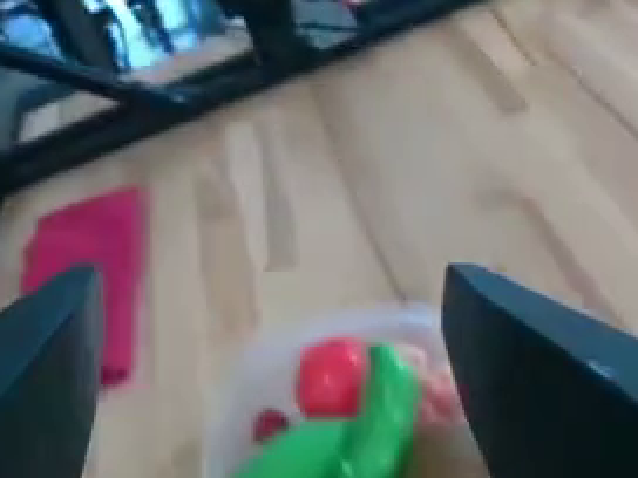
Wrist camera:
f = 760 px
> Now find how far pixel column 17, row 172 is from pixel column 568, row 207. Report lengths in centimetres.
59.2cm
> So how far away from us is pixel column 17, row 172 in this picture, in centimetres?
84.6cm
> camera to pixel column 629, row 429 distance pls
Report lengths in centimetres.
7.4cm
